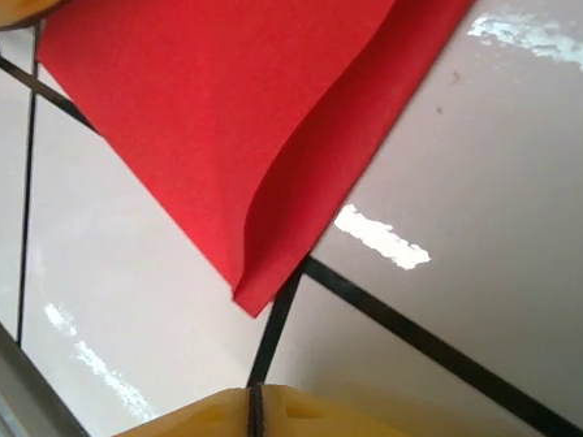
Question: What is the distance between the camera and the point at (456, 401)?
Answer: The estimated depth of the point at (456, 401) from the camera is 80 millimetres.

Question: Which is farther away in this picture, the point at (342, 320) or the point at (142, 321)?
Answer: Comparing how far the point at (342, 320) and the point at (142, 321) are from the camera, the farther is the point at (142, 321).

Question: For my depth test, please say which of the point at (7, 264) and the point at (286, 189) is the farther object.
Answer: Seen from the camera, of the point at (7, 264) and the point at (286, 189) the further one is the point at (7, 264).

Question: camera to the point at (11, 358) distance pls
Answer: In camera coordinates, the point at (11, 358) has a depth of 207 millimetres.

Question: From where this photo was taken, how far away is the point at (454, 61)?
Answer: The depth at the point at (454, 61) is 72 millimetres.

